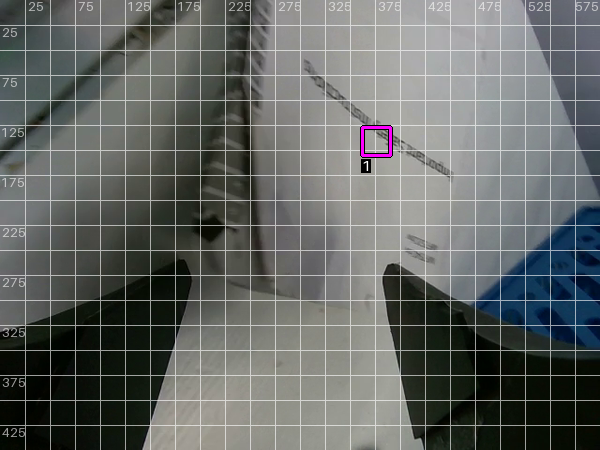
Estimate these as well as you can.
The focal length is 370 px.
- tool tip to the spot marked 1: 3.9 inches
